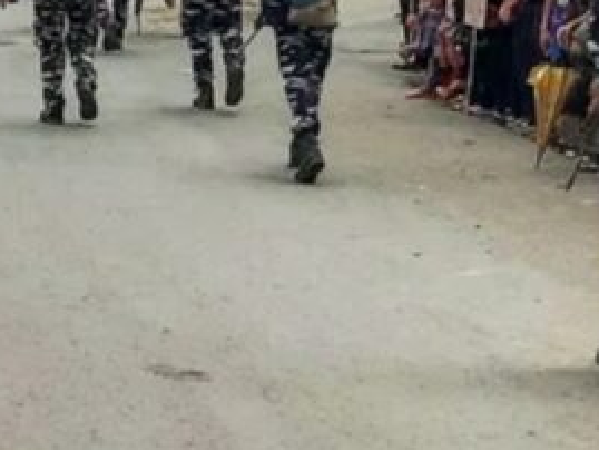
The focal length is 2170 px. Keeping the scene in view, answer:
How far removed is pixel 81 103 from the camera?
1672cm

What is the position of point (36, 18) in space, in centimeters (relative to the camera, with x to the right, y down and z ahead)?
(-202, -159, 1666)

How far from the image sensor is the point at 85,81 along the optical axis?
1654 centimetres

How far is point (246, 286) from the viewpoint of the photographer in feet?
33.4

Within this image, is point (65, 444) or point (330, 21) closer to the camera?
point (65, 444)

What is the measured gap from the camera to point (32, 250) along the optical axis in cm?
1097

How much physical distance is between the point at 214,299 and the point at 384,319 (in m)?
0.81

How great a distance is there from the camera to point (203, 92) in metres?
17.8

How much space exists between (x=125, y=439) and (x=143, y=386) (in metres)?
0.80

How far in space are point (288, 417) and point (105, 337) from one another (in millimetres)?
1504

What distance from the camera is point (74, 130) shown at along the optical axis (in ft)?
53.2

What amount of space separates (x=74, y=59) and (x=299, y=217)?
478 cm

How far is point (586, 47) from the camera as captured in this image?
8.64 m

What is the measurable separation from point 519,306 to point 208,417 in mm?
2678

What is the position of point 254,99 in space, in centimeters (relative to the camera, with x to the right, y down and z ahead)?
(-39, -110, 1893)

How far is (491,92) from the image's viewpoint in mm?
17896

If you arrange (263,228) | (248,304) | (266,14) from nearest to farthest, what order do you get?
1. (248,304)
2. (263,228)
3. (266,14)

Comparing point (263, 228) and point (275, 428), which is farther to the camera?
point (263, 228)

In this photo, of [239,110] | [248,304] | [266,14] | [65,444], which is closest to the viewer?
[65,444]

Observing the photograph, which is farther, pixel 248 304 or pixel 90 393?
pixel 248 304

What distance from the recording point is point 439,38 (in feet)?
62.0

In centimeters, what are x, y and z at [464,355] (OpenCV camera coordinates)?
(67, 53, 883)

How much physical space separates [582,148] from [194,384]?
455 cm
